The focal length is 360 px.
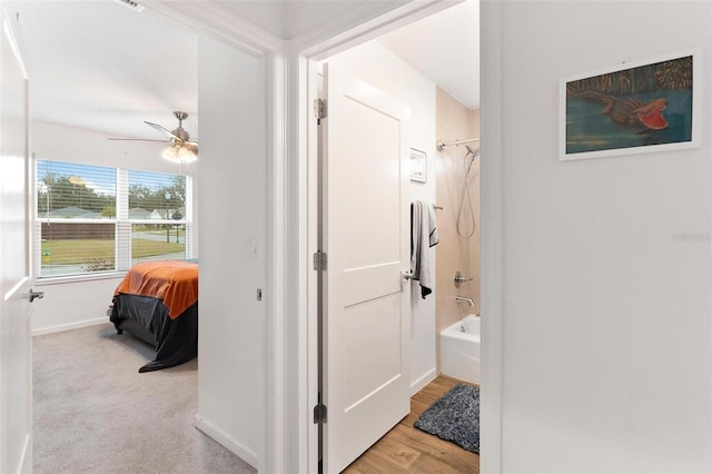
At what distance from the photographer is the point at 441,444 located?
6.72 feet

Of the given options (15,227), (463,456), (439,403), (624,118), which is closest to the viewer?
(624,118)

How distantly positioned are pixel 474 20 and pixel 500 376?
78.5 inches

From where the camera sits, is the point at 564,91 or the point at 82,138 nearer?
the point at 564,91

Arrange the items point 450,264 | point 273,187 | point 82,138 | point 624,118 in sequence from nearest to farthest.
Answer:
point 624,118
point 273,187
point 450,264
point 82,138

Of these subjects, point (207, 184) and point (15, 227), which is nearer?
point (15, 227)

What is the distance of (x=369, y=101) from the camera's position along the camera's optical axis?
1996 millimetres

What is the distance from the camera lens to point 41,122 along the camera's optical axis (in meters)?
4.21

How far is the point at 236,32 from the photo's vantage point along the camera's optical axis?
148cm

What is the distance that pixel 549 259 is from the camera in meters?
1.06

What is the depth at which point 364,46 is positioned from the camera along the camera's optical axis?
2.25m

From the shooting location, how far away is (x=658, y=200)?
91 centimetres

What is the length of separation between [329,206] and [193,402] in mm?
1855

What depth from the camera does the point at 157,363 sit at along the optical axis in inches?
124

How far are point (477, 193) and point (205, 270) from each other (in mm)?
2657

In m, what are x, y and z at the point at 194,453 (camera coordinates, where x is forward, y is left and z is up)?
(1.99, 0.89, -1.19)

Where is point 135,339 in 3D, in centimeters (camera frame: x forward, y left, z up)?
(397, 244, -114)

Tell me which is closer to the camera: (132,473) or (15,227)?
(15,227)

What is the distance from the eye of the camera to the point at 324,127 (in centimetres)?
174

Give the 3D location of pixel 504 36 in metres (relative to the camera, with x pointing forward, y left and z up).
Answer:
(1.12, -0.46, 0.62)

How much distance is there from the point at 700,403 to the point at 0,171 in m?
1.88

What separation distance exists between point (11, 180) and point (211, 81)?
1248mm

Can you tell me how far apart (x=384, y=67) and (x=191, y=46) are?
1349 millimetres
